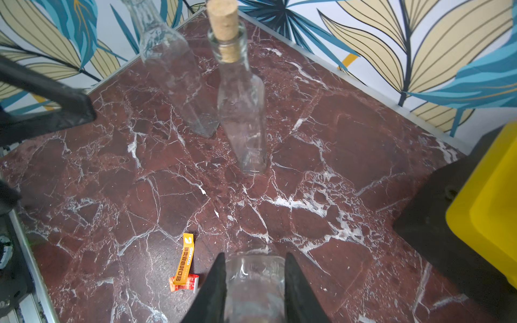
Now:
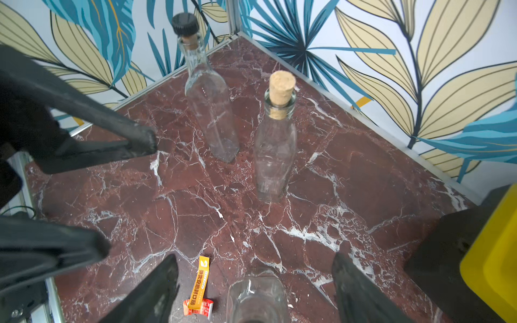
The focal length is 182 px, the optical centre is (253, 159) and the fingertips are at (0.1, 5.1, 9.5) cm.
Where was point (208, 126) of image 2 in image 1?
[185, 102]
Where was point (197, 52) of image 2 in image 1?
[146, 6]
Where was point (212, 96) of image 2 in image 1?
[171, 59]
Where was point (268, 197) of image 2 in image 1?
[251, 168]
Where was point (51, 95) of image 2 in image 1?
out of view
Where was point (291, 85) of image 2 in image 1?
[232, 9]
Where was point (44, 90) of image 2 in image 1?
out of view
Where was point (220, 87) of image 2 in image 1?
[181, 49]
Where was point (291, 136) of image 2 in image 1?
[254, 86]
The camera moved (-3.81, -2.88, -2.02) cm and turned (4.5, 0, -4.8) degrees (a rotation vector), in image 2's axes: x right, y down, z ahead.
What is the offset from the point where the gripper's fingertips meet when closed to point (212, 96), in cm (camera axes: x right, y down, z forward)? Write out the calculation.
Match in image 1: (171, 59)
Lens distortion: small
Without the rotation = (171, 59) rotated by (-4.5, 0, 4.8) degrees = (182, 71)
Parallax in x = 182 - 212 = -30 px
Pixels from centre = 182 - 253 = -71 px
Depth = (focal length × move right - pixels from centre × move ahead) / parallax = (182 × (-3.81) - (-71) × (-2.02)) / (-30) = (-693.42 - 143.42) / (-30) = -836.84 / (-30) = 27.9 cm
Right of the camera ≈ -6.3 cm
Down from the camera ≈ -8.9 cm
From the fingertips = (right, down, depth) - fingertips = (-6.3, -8.9, 27.9) - (0.1, 5.1, 9.5) = (-6.4, -14.0, 18.4) cm
Would the fingertips close on that exact spot? no
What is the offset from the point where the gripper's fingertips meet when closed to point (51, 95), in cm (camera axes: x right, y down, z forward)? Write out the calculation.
Match in image 1: out of view, so can't triangulate
Depth ≈ 8.7 cm
Right of the camera ≈ -9.8 cm
Down from the camera ≈ -2.9 cm
From the fingertips = (right, down, depth) - fingertips = (-9.8, -2.9, 8.7) - (0.1, 5.1, 9.5) = (-9.9, -8.0, -0.8) cm
Would the fingertips close on that exact spot? no
